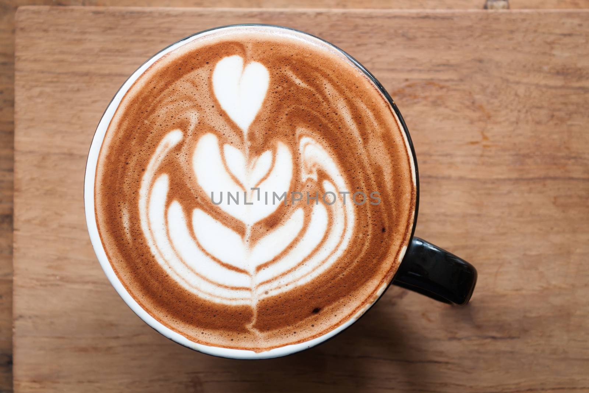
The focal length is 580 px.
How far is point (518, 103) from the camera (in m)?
0.212
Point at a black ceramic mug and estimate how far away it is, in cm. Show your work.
Pixel: (411, 269)
Endpoints: (87, 166), (473, 287)
Apparent size = √((473 − 87)² + (287 − 166)²) = 405 px
True size ≈ 12.0 cm
Depth = focal length × true size / apparent size = 580 × 12.0 / 405 = 17.2 cm
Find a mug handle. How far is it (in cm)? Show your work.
Pixel: (436, 273)
Endpoints: (403, 259), (473, 289)
Apparent size = √((473 − 403)² + (289 − 259)²) = 76 px
True size ≈ 2.3 cm
Depth = focal length × true size / apparent size = 580 × 2.3 / 76 = 17.6 cm
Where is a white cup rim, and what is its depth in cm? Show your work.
Pixel: (102, 252)
Endpoints: (180, 40), (225, 356)
Apparent size = √((225 − 180)² + (356 − 40)²) = 319 px
True size ≈ 9.2 cm
Depth = focal length × true size / apparent size = 580 × 9.2 / 319 = 16.7 cm
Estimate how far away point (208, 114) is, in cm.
17.0
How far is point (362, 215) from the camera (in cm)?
16.8
